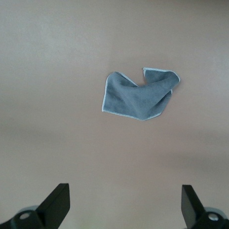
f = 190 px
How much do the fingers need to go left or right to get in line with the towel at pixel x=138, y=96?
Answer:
right: 0.01 m
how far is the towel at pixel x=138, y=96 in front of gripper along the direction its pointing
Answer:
0.37 m
